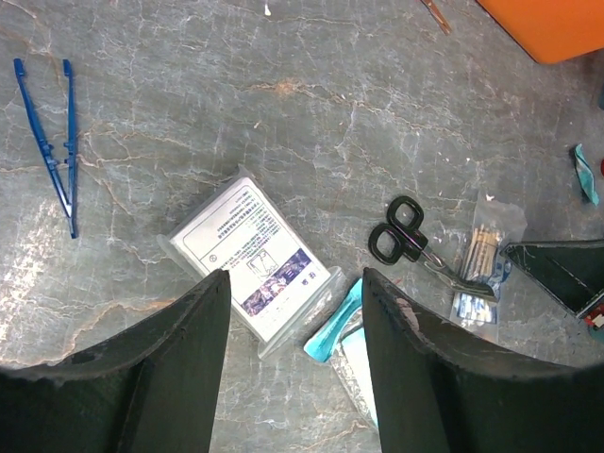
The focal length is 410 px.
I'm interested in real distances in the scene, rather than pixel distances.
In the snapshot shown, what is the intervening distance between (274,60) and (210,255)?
15.3 cm

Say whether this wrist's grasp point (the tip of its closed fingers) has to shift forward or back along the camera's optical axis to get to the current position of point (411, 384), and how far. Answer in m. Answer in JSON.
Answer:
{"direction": "back", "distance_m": 0.067}

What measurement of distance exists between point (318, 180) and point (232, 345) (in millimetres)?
140

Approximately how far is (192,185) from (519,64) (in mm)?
357

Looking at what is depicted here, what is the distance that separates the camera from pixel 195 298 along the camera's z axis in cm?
11.1

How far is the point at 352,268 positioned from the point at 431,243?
8.7 centimetres

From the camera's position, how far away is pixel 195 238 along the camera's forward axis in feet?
0.858

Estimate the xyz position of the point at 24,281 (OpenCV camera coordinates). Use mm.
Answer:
(-165, 33, 239)

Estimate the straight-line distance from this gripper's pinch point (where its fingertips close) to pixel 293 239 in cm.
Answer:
13.8

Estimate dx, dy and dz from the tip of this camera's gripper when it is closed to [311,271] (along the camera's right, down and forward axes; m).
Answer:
(0.010, 0.013, 0.143)

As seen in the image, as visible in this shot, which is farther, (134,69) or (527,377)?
(134,69)

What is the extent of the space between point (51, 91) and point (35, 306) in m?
0.130

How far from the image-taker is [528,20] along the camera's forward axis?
1.251ft

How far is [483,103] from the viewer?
39.7 cm

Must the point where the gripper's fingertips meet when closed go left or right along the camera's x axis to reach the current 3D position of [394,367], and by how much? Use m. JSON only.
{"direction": "right", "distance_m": 0.025}

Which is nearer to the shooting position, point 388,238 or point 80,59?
point 80,59

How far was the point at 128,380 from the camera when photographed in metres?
0.060

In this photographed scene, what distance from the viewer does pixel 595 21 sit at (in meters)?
0.353

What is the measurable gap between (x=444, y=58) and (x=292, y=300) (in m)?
0.263

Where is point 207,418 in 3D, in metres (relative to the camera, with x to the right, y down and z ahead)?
(-0.026, 0.052, 0.110)

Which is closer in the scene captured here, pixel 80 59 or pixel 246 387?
pixel 80 59

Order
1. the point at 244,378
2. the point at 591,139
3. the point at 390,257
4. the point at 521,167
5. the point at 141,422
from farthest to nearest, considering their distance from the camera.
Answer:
the point at 591,139 → the point at 521,167 → the point at 390,257 → the point at 244,378 → the point at 141,422

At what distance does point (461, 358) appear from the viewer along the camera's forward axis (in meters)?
0.071

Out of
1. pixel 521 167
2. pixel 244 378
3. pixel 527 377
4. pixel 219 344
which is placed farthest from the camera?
pixel 521 167

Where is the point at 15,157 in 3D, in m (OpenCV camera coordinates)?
(-0.168, -0.041, 0.237)

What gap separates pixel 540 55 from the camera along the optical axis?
41.4 centimetres

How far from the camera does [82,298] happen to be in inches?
9.95
